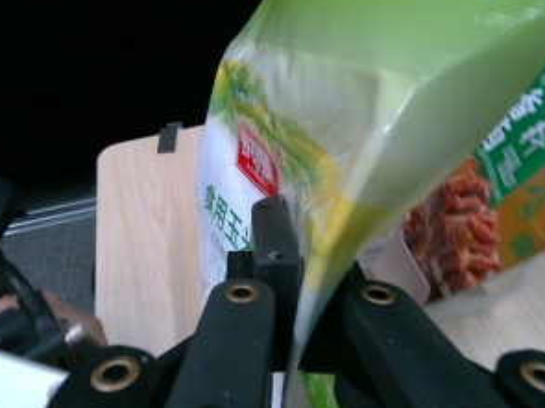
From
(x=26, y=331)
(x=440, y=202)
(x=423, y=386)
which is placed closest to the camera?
(x=423, y=386)

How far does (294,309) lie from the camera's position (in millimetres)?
78

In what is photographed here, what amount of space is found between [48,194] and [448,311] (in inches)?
45.40

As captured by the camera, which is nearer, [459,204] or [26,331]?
[26,331]

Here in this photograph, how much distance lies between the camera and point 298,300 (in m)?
0.078

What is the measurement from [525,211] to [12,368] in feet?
0.903

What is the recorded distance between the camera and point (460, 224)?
11.83 inches

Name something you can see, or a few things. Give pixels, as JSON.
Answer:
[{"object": "bag", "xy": [372, 96]}]

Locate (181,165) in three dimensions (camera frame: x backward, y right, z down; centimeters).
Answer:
(-46.0, -10.6, -4.5)

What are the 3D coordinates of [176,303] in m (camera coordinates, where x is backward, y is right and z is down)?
(-0.349, -0.085, 0.088)

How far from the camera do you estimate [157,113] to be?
99.9cm

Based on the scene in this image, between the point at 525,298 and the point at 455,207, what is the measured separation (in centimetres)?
10.7

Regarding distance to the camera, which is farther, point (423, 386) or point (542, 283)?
point (542, 283)

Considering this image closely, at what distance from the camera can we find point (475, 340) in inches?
12.79

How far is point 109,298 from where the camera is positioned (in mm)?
353

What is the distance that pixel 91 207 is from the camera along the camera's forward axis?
1241 millimetres

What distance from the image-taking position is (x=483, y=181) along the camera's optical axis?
30.0cm

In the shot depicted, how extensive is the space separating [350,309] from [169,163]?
1.385ft
